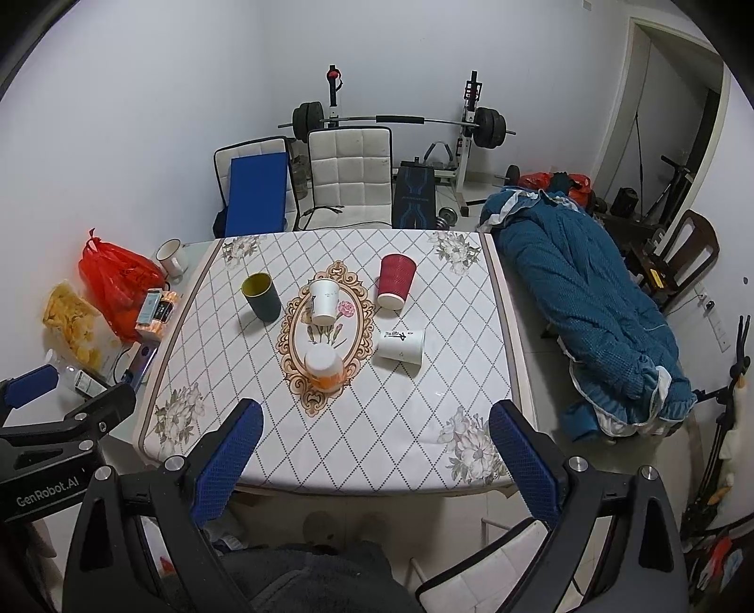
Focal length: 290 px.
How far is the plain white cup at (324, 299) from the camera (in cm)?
64.8
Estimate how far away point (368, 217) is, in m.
1.385
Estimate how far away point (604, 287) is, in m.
1.143
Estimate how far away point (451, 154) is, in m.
2.113
